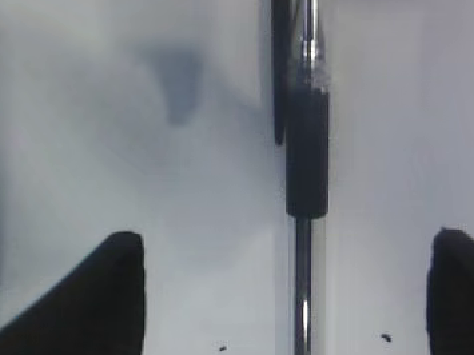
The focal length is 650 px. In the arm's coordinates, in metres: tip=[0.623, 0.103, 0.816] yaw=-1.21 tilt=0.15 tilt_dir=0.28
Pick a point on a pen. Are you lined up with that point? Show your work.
Pen: at (305, 154)
Spot straight below the gripper: (283, 203)
Error right in the picture ≈ 0.005 m
Error up in the picture ≈ 0.013 m
Picture right, in the arm's axes = (cos(yaw), sin(yaw)) = (cos(-1.21), sin(-1.21)) = (0.353, -0.936)
Picture up, in the arm's axes = (-sin(yaw), cos(yaw)) = (0.936, 0.353)
Move = error right × picture right + error up × picture up = 0.005 × (0.353, -0.936) + 0.013 × (0.936, 0.353) = (0.014, 0.000) m
New position = tip + move = (0.623, 0.103) + (0.014, 0.000) = (0.637, 0.103) m
Length of the move = √(0.014² + 0.000²) = 0.014 m
Lined up (within 0.02 m)? 0.014 < 0.02, so yes
